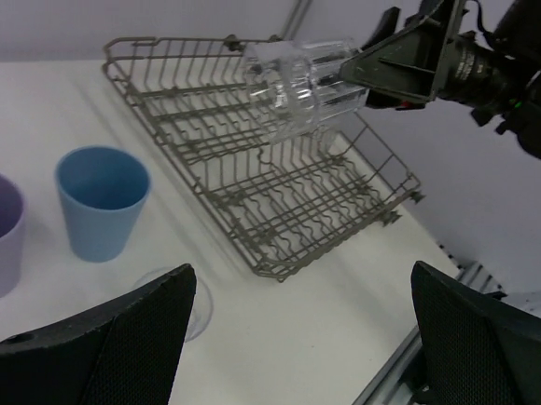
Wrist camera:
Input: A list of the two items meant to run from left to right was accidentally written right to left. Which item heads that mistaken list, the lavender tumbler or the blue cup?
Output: The blue cup.
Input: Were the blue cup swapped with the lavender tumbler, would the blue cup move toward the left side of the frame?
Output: Yes.
